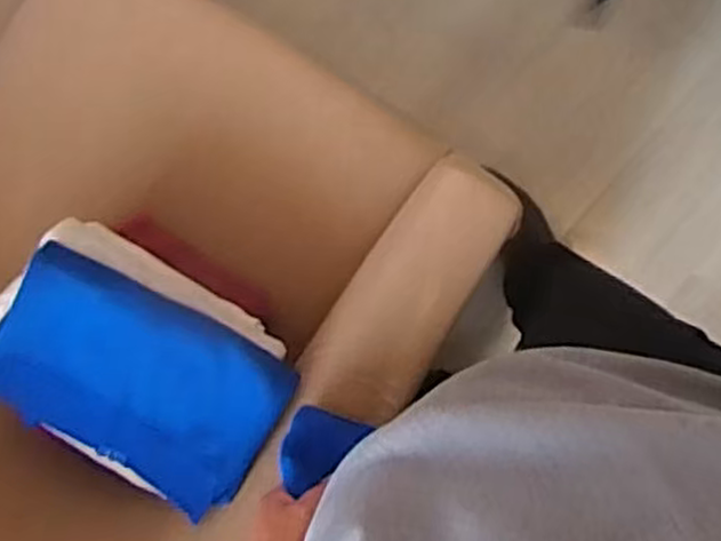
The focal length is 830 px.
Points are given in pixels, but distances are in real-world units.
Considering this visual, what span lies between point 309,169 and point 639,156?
683 millimetres

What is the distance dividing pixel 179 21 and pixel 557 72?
73.5 cm

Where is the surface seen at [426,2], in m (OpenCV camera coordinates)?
(0.117, -0.473, 1.425)

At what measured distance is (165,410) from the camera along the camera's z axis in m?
0.87

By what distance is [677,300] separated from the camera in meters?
1.39

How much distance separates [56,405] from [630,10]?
44.39 inches

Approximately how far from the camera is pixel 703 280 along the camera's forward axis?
1.40 metres

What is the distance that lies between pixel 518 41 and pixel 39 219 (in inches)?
34.10

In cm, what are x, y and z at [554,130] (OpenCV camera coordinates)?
(34.4, -25.1, 146.2)

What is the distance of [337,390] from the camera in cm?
86.8

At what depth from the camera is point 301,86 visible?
1.03m

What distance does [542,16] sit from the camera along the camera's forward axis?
1.43 m

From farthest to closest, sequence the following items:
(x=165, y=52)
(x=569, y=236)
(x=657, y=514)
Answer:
(x=569, y=236) → (x=165, y=52) → (x=657, y=514)

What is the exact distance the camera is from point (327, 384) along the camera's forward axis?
2.845 ft

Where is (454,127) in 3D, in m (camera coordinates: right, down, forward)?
(0.166, -0.257, 1.458)

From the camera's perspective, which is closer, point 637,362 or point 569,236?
point 637,362

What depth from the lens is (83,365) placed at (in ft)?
2.87

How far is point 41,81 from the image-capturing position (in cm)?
99.8

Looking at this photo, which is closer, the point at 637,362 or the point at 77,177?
the point at 637,362

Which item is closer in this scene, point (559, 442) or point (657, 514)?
point (657, 514)

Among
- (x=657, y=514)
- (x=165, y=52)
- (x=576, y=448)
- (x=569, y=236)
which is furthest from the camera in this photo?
(x=569, y=236)

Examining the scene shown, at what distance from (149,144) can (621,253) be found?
2.689ft

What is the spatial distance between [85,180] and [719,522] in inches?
35.49
